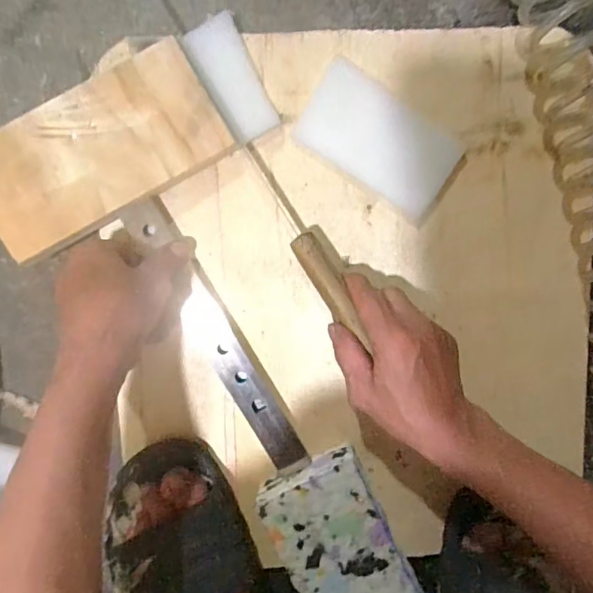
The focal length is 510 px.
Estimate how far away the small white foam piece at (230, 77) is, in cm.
40.1
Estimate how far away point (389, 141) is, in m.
0.42
